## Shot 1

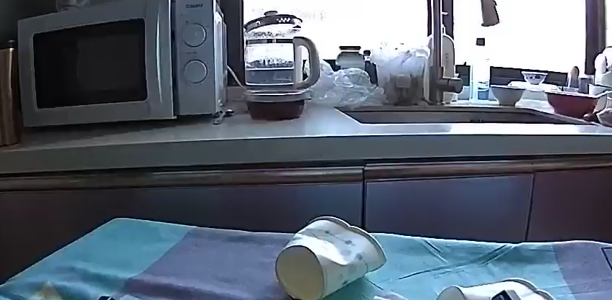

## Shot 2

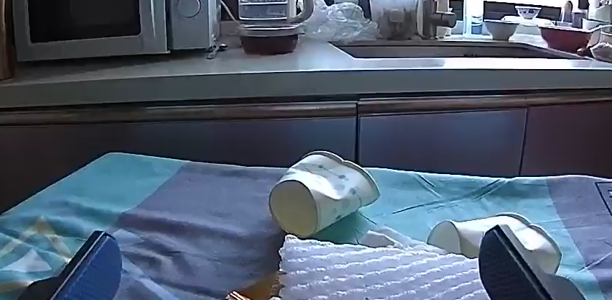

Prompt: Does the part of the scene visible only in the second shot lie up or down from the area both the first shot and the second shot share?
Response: down

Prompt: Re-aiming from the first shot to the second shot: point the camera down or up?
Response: down

